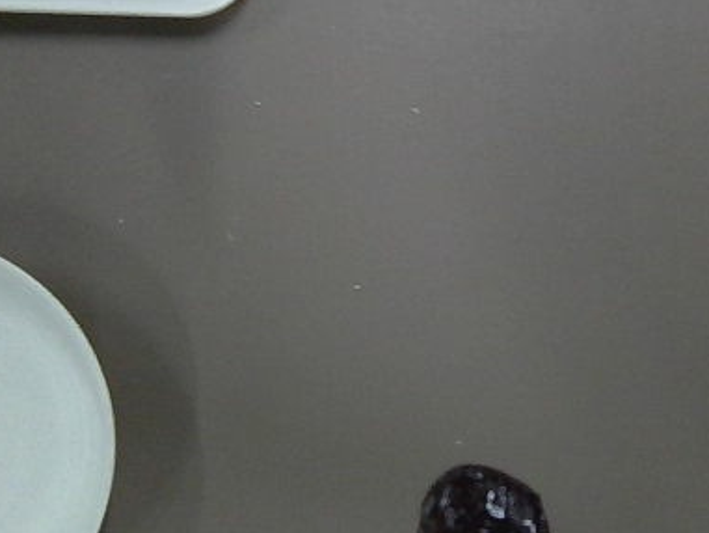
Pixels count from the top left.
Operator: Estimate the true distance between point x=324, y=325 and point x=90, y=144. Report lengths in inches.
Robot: 5.7
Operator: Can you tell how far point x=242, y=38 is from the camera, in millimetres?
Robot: 435
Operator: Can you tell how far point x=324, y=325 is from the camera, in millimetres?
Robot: 434
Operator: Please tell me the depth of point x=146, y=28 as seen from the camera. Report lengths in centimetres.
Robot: 43.4
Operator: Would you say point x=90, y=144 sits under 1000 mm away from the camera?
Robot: Yep.
